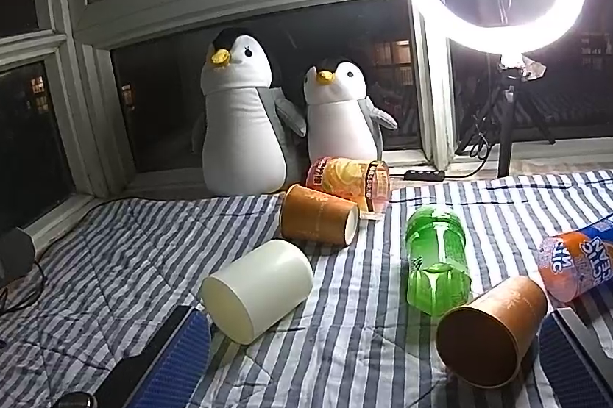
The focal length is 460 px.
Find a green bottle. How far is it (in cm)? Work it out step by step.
Location: (436, 260)
Endpoints: (408, 262), (467, 261)
Apparent span = sqrt((467 - 408)^2 + (262 - 261)^2) = 59 px
Physical span: about 5.6 cm
Distance = focal length * physical span / apparent span = 460 * 5.6 / 59 = 43.7 cm
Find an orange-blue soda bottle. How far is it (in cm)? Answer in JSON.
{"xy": [594, 254], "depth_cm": 38.7}
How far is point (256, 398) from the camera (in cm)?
33.8
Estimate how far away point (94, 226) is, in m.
0.700
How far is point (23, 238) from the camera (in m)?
0.143
